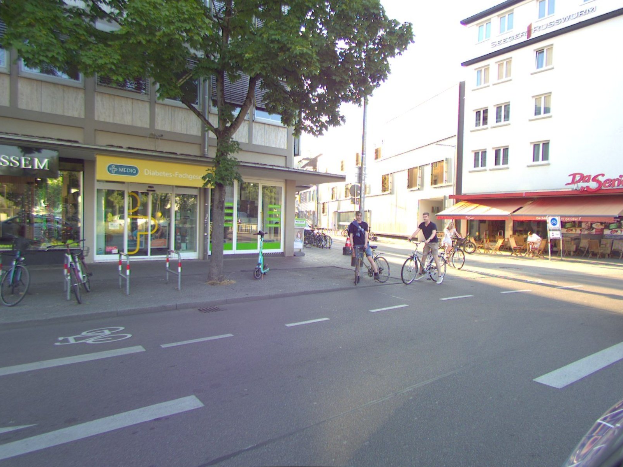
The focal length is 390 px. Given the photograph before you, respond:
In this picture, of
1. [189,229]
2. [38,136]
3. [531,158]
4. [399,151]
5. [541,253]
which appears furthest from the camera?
[399,151]

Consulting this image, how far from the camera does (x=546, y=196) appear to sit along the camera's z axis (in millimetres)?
23882

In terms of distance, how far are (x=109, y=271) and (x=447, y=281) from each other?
8948mm

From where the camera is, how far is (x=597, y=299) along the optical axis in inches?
323

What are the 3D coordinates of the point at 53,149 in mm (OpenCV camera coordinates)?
(-6470, -2021, 9447)

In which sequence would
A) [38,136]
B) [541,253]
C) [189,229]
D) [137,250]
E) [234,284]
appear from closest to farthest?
[234,284] → [38,136] → [137,250] → [189,229] → [541,253]

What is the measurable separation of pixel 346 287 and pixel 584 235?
765 inches

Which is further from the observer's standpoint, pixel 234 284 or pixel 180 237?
pixel 180 237

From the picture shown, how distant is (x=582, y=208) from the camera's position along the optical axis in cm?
2050

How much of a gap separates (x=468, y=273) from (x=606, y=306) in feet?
15.7

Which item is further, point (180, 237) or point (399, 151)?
point (399, 151)

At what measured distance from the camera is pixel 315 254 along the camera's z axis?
1649 cm

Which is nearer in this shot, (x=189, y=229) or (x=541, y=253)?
(x=189, y=229)

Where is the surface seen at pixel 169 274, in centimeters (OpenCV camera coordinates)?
(-373, 104, 1003)

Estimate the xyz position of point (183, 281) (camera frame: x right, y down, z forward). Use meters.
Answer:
(-3.03, 1.10, 9.08)

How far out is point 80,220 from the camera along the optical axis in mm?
10997

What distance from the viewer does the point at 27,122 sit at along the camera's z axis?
1039 centimetres

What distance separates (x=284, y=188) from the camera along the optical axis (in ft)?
51.0

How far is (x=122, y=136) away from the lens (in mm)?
11863

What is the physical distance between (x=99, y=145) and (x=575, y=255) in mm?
22367

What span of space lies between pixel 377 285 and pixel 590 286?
5394 millimetres

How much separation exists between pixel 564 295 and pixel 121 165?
11310 mm

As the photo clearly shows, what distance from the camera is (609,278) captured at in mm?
11533
